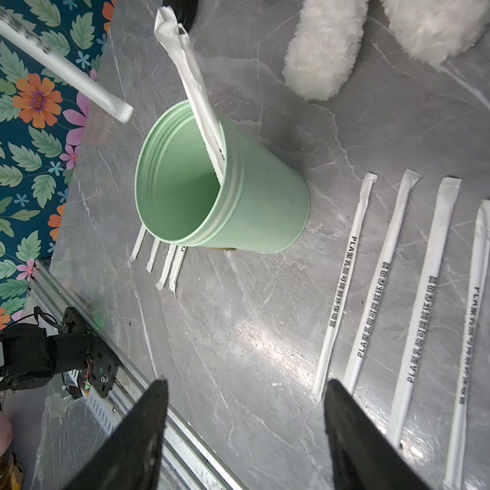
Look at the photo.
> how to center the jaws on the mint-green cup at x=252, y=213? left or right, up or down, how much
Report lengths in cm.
1.2 cm to the right, then 0.5 cm up.
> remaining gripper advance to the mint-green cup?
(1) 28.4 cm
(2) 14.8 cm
2
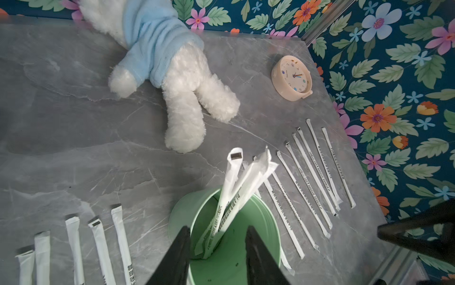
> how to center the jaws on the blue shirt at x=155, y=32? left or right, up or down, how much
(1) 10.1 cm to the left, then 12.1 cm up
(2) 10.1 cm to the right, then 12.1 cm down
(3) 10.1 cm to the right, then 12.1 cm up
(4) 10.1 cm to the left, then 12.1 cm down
1
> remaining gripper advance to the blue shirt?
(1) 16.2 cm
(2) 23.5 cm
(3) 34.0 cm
2
